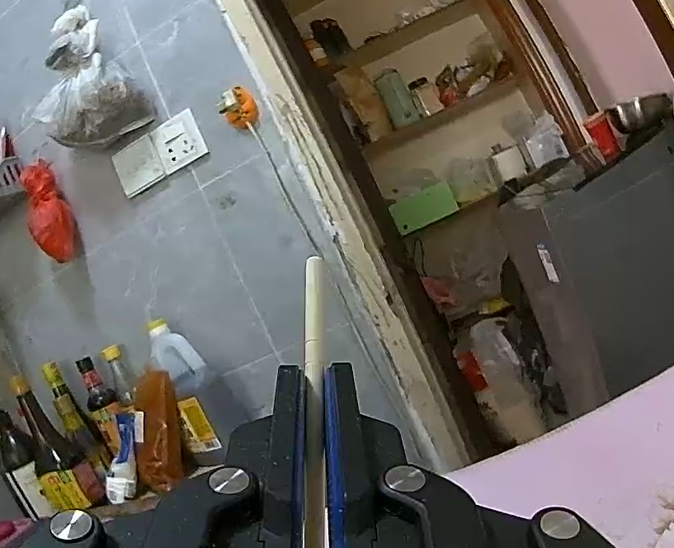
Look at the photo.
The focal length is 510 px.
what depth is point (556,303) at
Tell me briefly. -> Point (556,303) has a depth from the camera of 123.4 centimetres.
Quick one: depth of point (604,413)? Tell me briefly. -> The range from the camera to point (604,413) is 40.0 centimetres.
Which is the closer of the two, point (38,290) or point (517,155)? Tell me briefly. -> From the camera's viewpoint, the closer of point (38,290) and point (517,155) is point (38,290).
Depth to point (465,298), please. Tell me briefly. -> Relative to the camera, point (465,298) sits at a depth of 189.4 centimetres.
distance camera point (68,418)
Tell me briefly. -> The distance from the camera to point (68,418) is 77.7 centimetres.
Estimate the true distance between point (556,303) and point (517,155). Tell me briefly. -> Measured in 3D, the distance from point (556,303) to point (517,155) is 82.5 centimetres.
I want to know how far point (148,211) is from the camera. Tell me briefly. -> Point (148,211) sits 80.9 centimetres from the camera.
